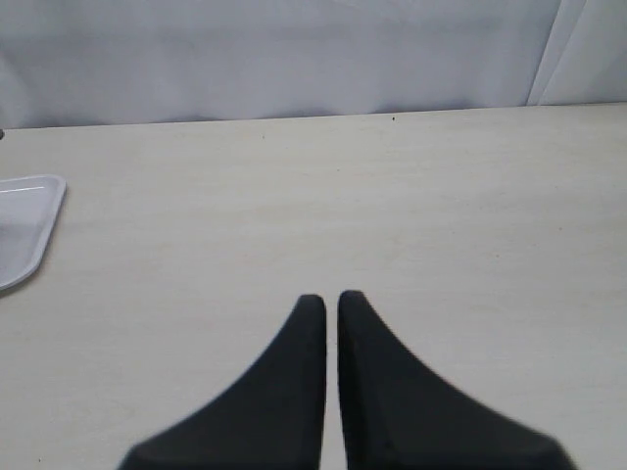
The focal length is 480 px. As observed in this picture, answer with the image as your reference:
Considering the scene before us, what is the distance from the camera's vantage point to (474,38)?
0.664 m

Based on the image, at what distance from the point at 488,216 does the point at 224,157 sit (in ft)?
1.034

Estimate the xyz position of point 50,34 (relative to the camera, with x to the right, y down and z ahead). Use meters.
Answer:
(-0.336, -0.232, 0.625)

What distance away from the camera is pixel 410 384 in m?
0.074

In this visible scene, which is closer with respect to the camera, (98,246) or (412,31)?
(98,246)

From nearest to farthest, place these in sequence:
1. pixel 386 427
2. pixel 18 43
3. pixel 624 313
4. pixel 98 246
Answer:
pixel 386 427
pixel 624 313
pixel 98 246
pixel 18 43

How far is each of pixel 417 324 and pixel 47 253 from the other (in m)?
0.334

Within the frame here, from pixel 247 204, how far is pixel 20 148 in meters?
0.339

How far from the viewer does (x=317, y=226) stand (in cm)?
47.4

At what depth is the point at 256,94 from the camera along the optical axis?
0.689m

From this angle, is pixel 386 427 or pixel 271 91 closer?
pixel 386 427

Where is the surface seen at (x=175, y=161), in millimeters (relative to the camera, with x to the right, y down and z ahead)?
(-168, -67, 593)

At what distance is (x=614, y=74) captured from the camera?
2.285 ft

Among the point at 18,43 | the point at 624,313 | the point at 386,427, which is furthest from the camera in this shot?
the point at 18,43

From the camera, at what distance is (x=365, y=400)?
0.070m

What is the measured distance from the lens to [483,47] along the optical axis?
0.672 m

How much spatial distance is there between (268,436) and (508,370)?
1.040 feet

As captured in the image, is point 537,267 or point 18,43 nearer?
point 537,267

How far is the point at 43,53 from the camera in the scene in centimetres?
63.8

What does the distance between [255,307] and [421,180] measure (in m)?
0.258

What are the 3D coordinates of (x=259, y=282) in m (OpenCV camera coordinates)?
(-0.045, 0.056, 0.407)

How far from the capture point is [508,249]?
44.1 cm

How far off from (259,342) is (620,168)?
465 millimetres
